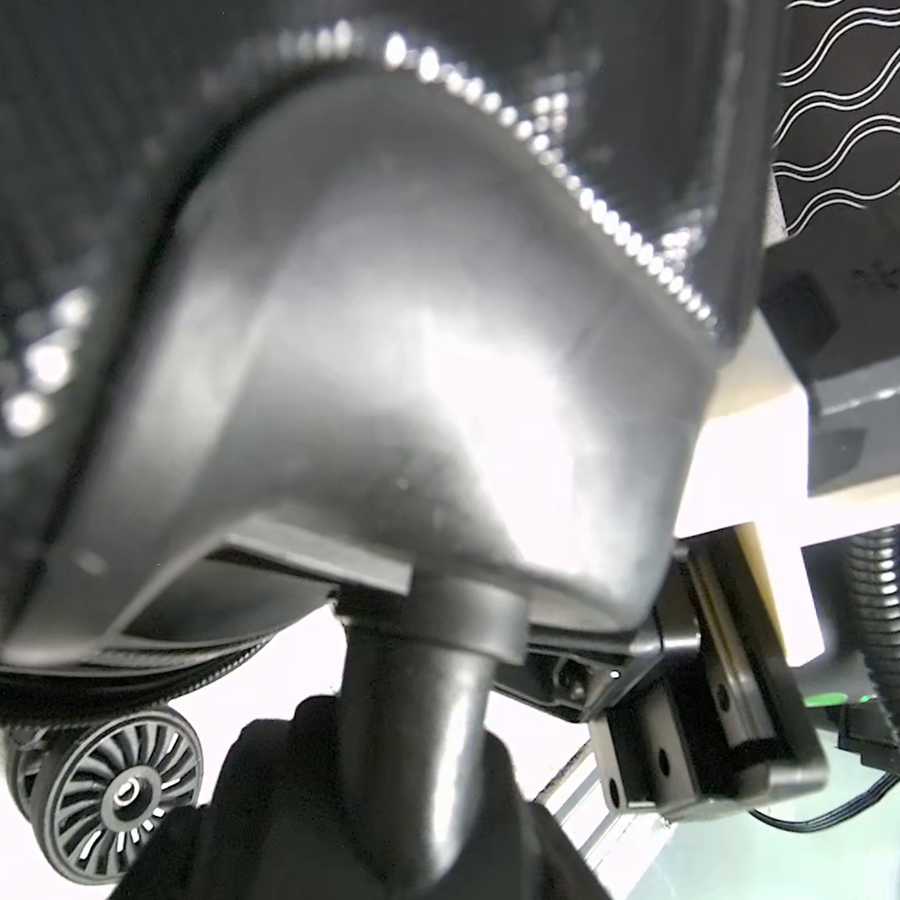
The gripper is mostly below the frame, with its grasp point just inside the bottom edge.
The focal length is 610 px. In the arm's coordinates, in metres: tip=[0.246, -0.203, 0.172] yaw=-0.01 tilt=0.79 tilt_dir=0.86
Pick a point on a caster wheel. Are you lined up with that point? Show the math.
Caster wheel: at (120, 769)
Spot straight below the gripper: (366, 853)
Offset right in the image ≈ -0.005 m
Offset up in the image ≈ -0.023 m, after correcting for the viewing angle (in raw pixels, the point is above the landing spot)
Image right, in the arm's axes = (cos(yaw), sin(yaw)) = (cos(-0.01), sin(-0.01)) = (1.000, -0.010)
Image up, in the arm's axes = (-sin(yaw), cos(yaw)) = (0.010, 1.000)
Move = offset right × image right + offset up × image up = -0.005 × (1.000, -0.010) + (-0.023) × (0.010, 1.000) = (-0.005, -0.023) m
Goal = tip + move = (0.246, -0.203) + (-0.005, -0.023) = (0.241, -0.226) m
Length of the move = √((-0.005)² + (-0.023)²) = 0.024 m
Lined up (within 0.02 m)? 0.024 ≥ 0.02, so no
